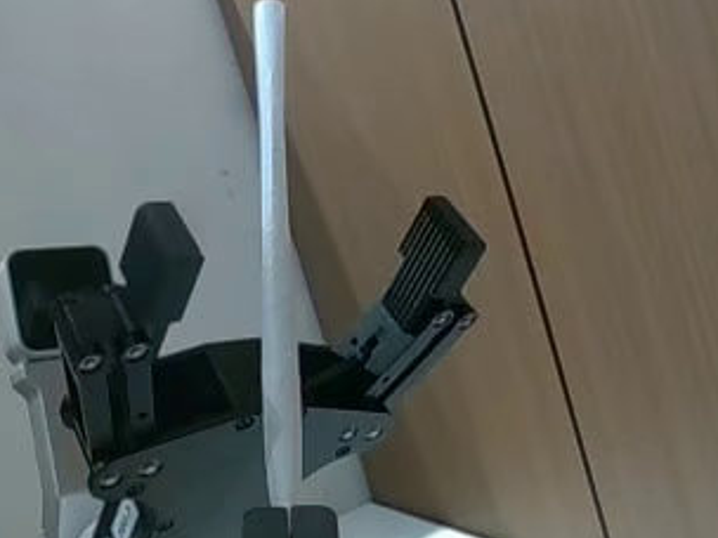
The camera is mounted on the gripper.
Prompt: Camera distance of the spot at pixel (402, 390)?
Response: about 259 mm

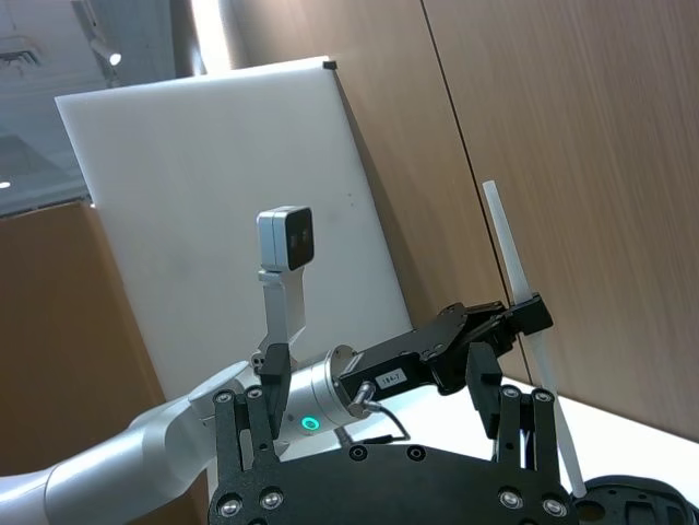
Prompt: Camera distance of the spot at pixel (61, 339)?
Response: about 761 mm

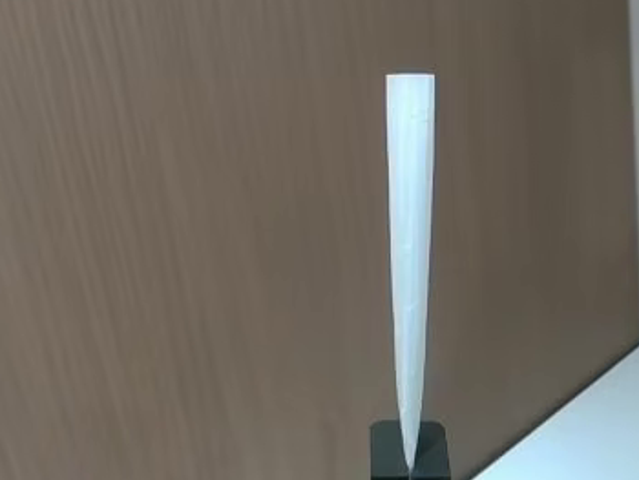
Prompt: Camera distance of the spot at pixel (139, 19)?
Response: about 378 mm

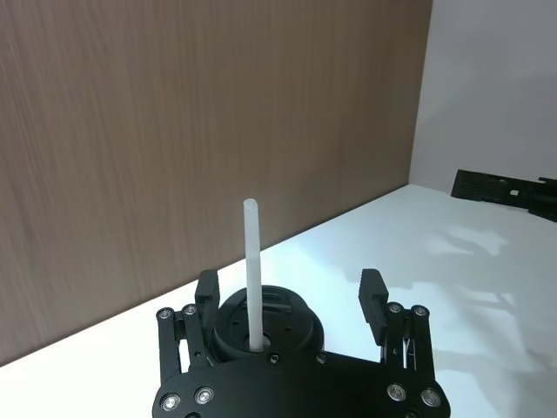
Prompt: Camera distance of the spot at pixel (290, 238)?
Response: about 588 mm

